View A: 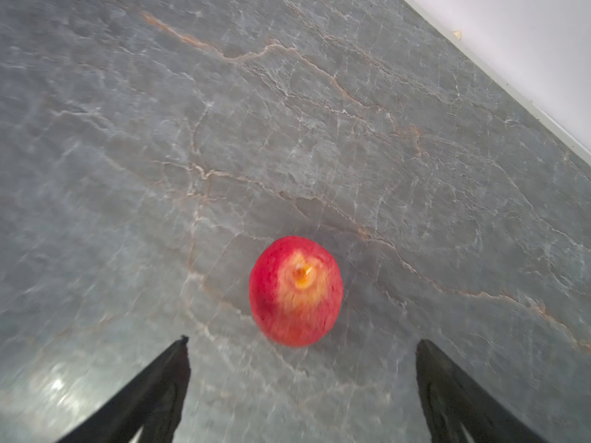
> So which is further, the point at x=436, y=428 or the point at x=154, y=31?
The point at x=154, y=31
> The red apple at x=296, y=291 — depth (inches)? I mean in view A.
4.9 in
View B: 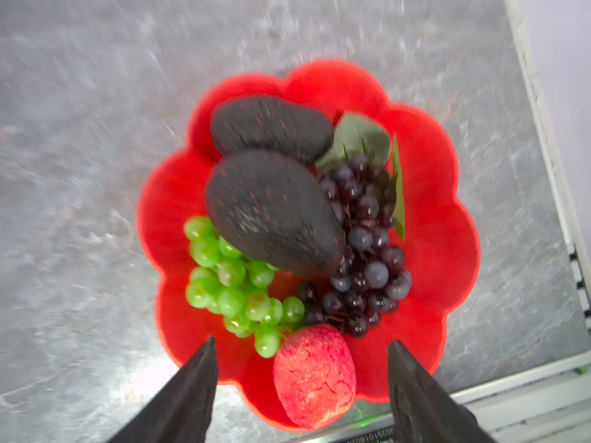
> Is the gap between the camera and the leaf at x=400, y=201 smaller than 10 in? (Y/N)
Y
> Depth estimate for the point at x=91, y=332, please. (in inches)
8.5 in
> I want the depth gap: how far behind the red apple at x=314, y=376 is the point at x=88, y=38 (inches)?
3.2 in
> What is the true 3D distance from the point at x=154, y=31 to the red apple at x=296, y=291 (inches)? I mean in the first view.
8.6 in
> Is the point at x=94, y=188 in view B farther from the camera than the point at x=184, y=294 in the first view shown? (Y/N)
Y
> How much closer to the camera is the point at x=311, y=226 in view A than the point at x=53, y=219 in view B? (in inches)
1.4 in
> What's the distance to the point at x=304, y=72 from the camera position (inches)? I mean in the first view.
8.2 in
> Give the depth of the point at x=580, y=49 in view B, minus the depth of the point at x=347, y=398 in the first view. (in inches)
2.4 in
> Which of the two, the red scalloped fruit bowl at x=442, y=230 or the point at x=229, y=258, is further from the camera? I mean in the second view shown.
The red scalloped fruit bowl at x=442, y=230
